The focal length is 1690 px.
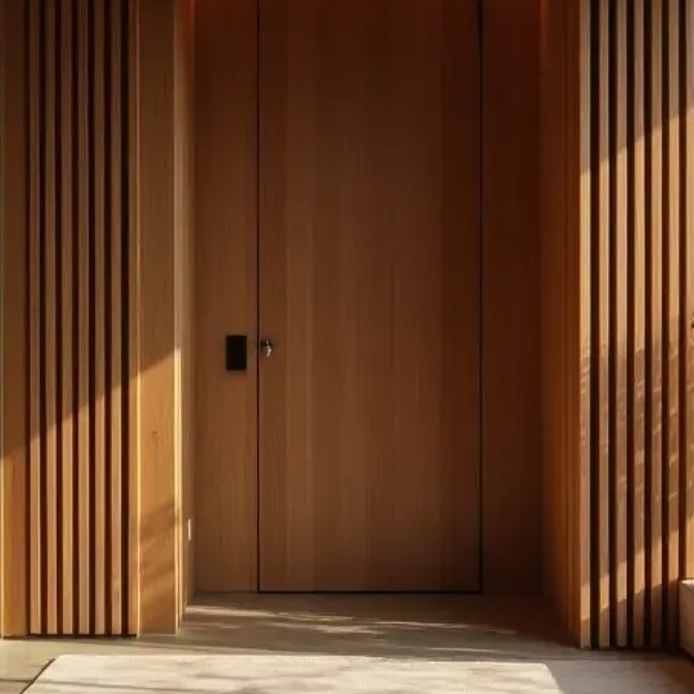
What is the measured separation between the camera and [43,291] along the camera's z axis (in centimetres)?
701

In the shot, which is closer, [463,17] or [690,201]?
[690,201]

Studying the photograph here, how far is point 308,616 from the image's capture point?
757 cm

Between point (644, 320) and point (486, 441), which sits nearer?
point (644, 320)

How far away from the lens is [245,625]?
24.1ft

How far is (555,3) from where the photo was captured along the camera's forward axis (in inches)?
291

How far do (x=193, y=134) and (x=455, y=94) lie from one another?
1290 mm

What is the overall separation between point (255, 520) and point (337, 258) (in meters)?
1.33

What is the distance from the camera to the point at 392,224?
8211mm

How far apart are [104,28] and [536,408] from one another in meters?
2.79

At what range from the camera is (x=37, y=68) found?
22.9 ft

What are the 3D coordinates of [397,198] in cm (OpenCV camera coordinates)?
(25, -72, 821)

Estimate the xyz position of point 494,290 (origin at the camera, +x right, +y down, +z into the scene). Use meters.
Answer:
(0.71, -0.28, 8.20)

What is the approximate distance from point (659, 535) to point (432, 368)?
1791 mm

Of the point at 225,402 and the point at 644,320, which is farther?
the point at 225,402

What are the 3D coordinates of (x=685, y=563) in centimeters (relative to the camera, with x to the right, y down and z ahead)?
(134, 85, 675)

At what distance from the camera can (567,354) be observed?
7018 millimetres

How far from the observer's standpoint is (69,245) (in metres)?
7.01

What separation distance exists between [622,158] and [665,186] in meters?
0.20

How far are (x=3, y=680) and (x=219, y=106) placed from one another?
3.19 metres

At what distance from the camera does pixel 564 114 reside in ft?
23.2
